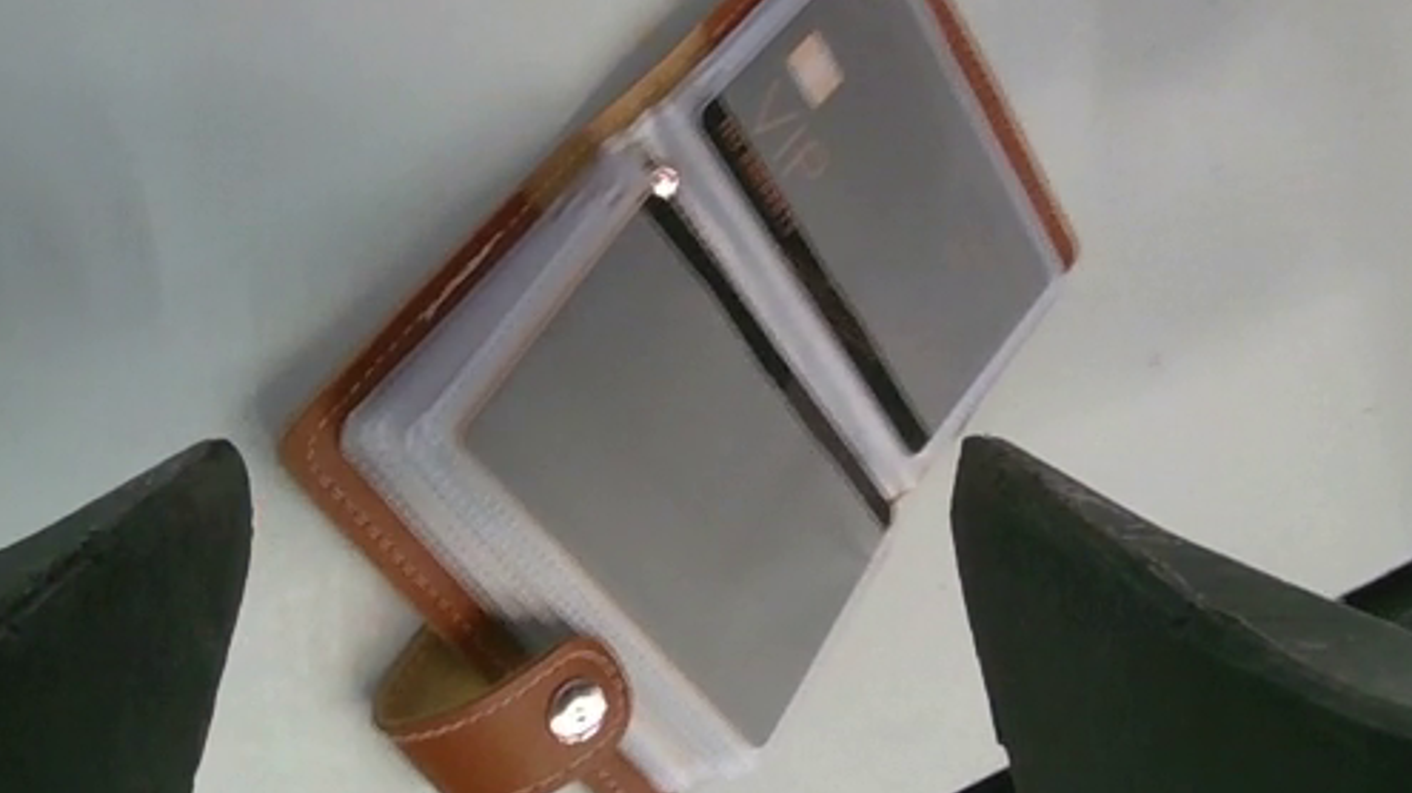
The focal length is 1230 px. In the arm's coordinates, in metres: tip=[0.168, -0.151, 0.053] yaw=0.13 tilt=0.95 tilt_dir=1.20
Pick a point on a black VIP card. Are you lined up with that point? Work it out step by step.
Black VIP card: at (842, 129)
Going straight down, the gripper lands at: (470, 429)
Gap right in the image ~ 0.080 m
Gap up in the image ~ 0.047 m
Image right, in the arm's axes = (cos(yaw), sin(yaw)) = (cos(0.13), sin(0.13)) = (0.992, 0.130)
Image up, in the arm's axes = (-sin(yaw), cos(yaw)) = (-0.130, 0.992)
Move = gap right * image right + gap up * image up = 0.080 * (0.992, 0.130) + 0.047 * (-0.130, 0.992) = (0.073, 0.057) m
Target = tip + move = (0.168, -0.151) + (0.073, 0.057) = (0.241, -0.094) m
Distance to move = sqrt(0.073**2 + 0.057**2) = 0.093 m
Lined up (within 0.02 m)? 0.093 >= 0.02, so no
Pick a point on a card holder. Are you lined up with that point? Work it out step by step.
Card holder: at (509, 714)
Going straight down, the gripper lands at: (470, 429)
Gap right in the image ~ 0.006 m
Gap up in the image ~ -0.044 m
Image right, in the arm's axes = (cos(yaw), sin(yaw)) = (cos(0.13), sin(0.13)) = (0.992, 0.130)
Image up, in the arm's axes = (-sin(yaw), cos(yaw)) = (-0.130, 0.992)
Move = gap right * image right + gap up * image up = 0.006 * (0.992, 0.130) + (-0.044) * (-0.130, 0.992) = (0.012, -0.043) m
Target = tip + move = (0.168, -0.151) + (0.012, -0.043) = (0.180, -0.194) m
Distance to move = sqrt(0.012**2 + (-0.043)**2) = 0.045 m
Lined up (within 0.02 m)? 0.045 >= 0.02, so no
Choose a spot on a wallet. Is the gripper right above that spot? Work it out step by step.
Wallet: at (617, 446)
Going straight down, the gripper lands at: (470, 429)
Gap right in the image ~ 0.027 m
Gap up in the image ~ -0.005 m
Image right, in the arm's axes = (cos(yaw), sin(yaw)) = (cos(0.13), sin(0.13)) = (0.992, 0.130)
Image up, in the arm's axes = (-sin(yaw), cos(yaw)) = (-0.130, 0.992)
Move = gap right * image right + gap up * image up = 0.027 * (0.992, 0.130) + (-0.005) * (-0.130, 0.992) = (0.027, -0.001) m
Target = tip + move = (0.168, -0.151) + (0.027, -0.001) = (0.195, -0.152) m
Distance to move = sqrt(0.027**2 + (-0.001)**2) = 0.027 m
Lined up (within 0.02 m)? 0.027 >= 0.02, so no
